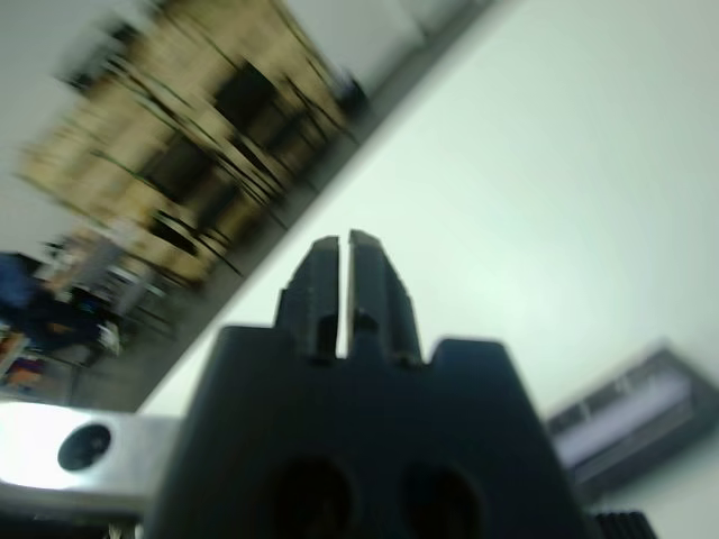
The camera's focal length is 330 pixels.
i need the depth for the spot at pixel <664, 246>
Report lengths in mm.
approximately 259 mm
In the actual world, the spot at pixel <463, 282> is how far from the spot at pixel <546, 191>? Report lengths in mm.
approximately 133 mm
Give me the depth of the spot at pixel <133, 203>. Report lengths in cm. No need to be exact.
approximately 300 cm
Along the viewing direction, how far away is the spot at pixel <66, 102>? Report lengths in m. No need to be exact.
approximately 2.71 m
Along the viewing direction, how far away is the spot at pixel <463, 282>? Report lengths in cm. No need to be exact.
approximately 36 cm
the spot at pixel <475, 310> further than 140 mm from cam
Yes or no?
yes
